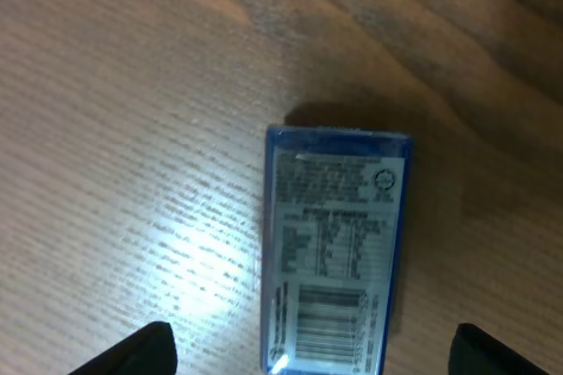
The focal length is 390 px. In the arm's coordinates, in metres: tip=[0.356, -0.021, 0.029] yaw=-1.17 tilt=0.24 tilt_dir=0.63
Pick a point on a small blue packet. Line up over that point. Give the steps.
Small blue packet: at (335, 254)
Spot straight below the gripper: (309, 305)
Offset right in the image ~ 0.007 m
Offset up in the image ~ 0.017 m
Image right, in the arm's axes = (cos(yaw), sin(yaw)) = (cos(-1.17), sin(-1.17)) = (0.390, -0.921)
Image up, in the arm's axes = (-sin(yaw), cos(yaw)) = (0.921, 0.390)
Move = offset right * image right + offset up * image up = 0.007 * (0.390, -0.921) + 0.017 * (0.921, 0.390) = (0.018, 0.000) m
New position = tip + move = (0.356, -0.021) + (0.018, 0.000) = (0.374, -0.021) m
Distance to move = sqrt(0.018**2 + 0.000**2) = 0.018 m
Lined up before moving (within 0.02 m)? 0.018 < 0.02, so yes
